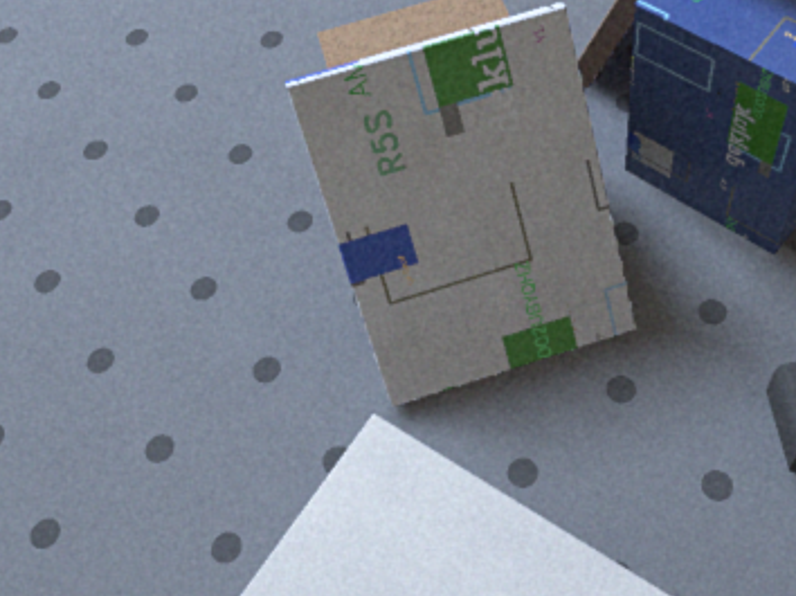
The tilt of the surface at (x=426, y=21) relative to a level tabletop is 0°.
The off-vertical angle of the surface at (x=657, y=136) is 0°.
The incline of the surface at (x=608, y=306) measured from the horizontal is 53°.
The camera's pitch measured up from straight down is 30°.
